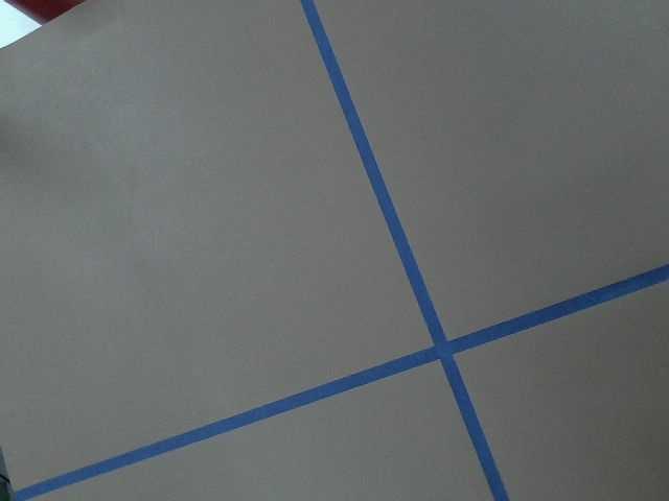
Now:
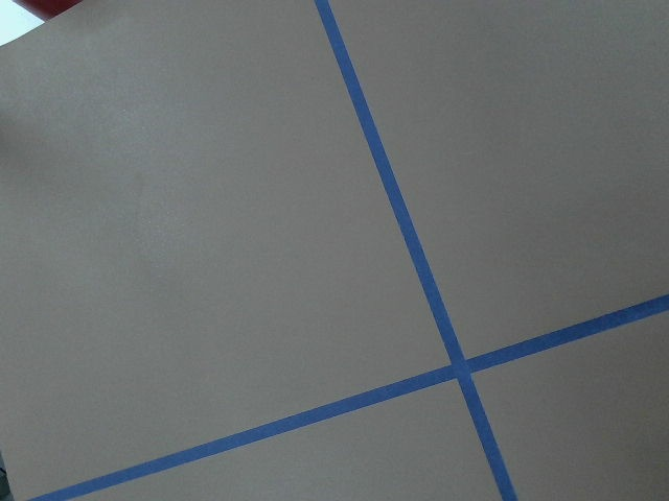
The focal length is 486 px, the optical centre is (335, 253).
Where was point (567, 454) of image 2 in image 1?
[547, 431]
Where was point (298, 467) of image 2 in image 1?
[288, 449]
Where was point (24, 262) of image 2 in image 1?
[22, 255]
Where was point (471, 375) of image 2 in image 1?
[454, 355]
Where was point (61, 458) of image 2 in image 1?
[57, 446]
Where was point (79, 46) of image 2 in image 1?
[76, 47]
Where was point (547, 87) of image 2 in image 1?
[522, 78]
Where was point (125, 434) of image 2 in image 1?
[120, 421]
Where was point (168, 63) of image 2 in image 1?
[161, 61]
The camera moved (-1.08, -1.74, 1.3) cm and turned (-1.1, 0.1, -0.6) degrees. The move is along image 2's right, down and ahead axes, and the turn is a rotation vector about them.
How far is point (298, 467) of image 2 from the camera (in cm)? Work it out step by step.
In image 1: (288, 449)
Lens distortion: small
Corrected for the turn = (288, 449) rotated by (1.1, -0.1, 0.6) degrees = (286, 438)
Disparity in y = 438 − 467 = -29 px
Pixels from centre = 438 − 253 = 185 px
Depth = (focal length × move down − pixels from centre × move ahead) ÷ disparity = (486 × (-1.74) − 185 × 1.3) ÷ (-29) = (-845.64 − 240.5) ÷ (-29) = -1086.14 ÷ (-29) = 37.5 cm
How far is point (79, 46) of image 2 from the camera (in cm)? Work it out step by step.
In image 1: (76, 47)
Lens distortion: small
Corrected for the turn = (76, 47) rotated by (1.1, -0.1, 0.6) degrees = (75, 33)
Disparity in y = 33 − 46 = -13 px
Pixels from centre = 33 − 253 = -220 px
Depth = (focal length × move down − pixels from centre × move ahead) ÷ disparity = (486 × (-1.74) − (-220) × 1.3) ÷ (-13) = (-845.64 − (-286)) ÷ (-13) = -559.64 ÷ (-13) = 43.0 cm
